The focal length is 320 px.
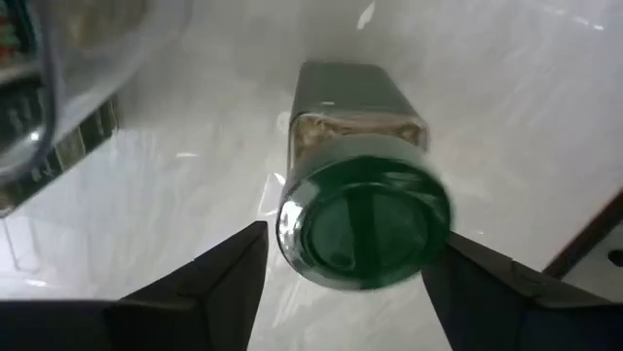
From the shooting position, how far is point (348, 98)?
101 millimetres

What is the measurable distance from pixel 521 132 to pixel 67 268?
0.331 m

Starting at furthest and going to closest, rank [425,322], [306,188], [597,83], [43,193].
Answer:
[425,322] > [43,193] > [597,83] > [306,188]

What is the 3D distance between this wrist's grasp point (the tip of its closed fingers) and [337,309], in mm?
180

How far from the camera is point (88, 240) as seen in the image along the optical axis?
22.6 centimetres

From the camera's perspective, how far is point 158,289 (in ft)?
0.203

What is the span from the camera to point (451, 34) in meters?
0.153

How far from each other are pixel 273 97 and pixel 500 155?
138mm

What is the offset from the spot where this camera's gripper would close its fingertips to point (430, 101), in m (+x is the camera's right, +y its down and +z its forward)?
(0.053, -0.061, 0.061)

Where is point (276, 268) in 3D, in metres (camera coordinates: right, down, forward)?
(-0.028, 0.068, 0.240)

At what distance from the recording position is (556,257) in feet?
0.757

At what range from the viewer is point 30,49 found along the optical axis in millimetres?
92

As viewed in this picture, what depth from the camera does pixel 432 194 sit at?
0.230ft

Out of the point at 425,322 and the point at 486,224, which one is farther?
the point at 425,322

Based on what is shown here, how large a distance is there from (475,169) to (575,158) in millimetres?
59

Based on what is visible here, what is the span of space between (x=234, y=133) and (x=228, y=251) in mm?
112

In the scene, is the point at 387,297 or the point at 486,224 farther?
the point at 387,297

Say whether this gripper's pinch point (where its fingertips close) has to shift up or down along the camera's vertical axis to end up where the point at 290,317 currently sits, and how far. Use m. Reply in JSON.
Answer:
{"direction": "down", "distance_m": 0.100}

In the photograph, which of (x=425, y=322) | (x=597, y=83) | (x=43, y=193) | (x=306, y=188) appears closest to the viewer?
(x=306, y=188)

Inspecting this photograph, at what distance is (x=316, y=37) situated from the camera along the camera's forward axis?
0.154 meters

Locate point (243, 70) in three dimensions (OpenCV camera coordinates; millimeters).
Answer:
(-36, -56, 163)

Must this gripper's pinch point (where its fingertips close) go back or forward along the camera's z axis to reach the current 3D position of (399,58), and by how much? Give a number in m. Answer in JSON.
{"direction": "forward", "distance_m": 0.049}

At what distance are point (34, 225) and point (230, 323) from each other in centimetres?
23.1

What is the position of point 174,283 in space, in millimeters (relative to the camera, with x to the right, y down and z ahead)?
(-28, 21, 64)

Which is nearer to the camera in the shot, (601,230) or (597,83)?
(597,83)

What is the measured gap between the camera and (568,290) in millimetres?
61

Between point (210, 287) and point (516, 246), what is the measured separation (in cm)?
23.4
